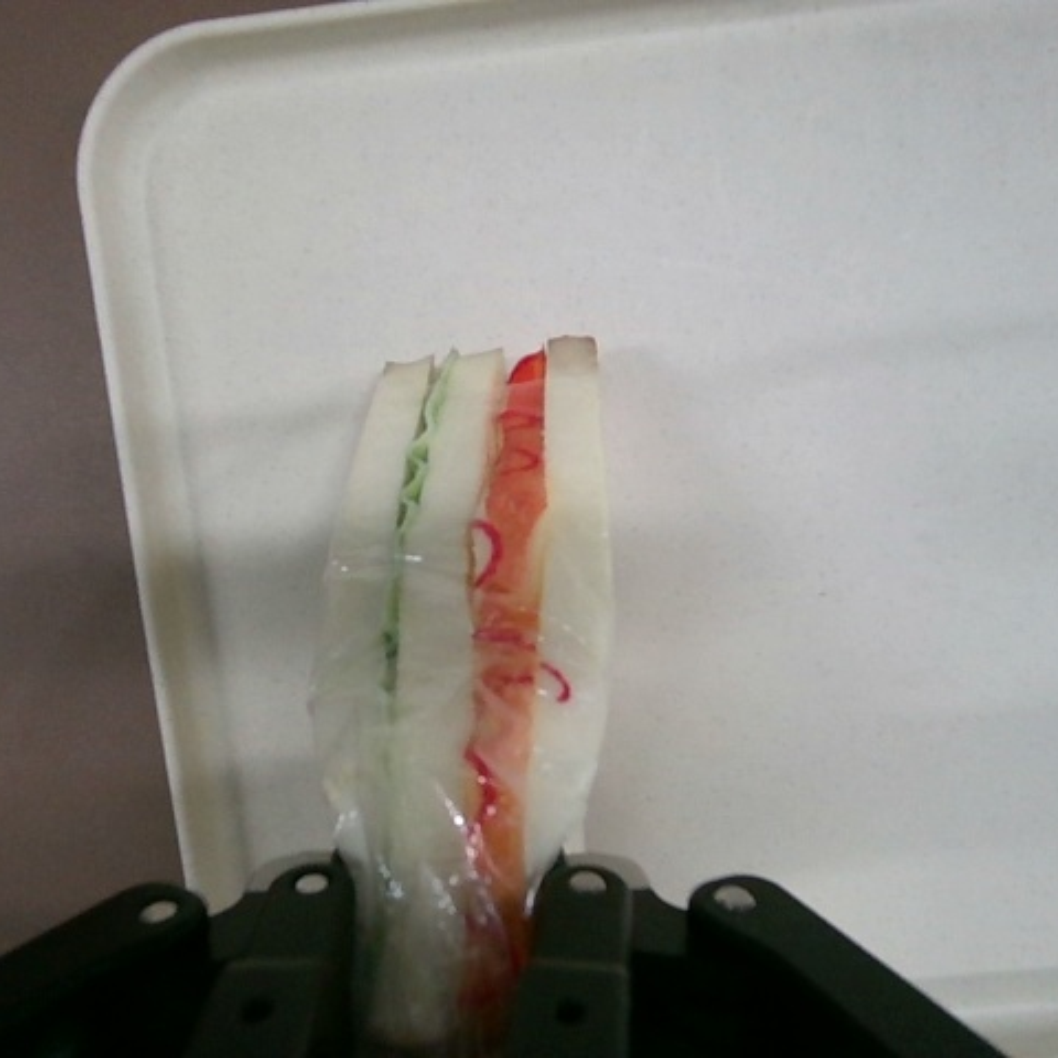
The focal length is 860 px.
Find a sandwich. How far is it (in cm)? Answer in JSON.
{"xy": [466, 662], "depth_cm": 14.1}
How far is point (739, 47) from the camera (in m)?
0.197
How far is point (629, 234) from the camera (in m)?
0.202
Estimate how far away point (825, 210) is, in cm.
20.0
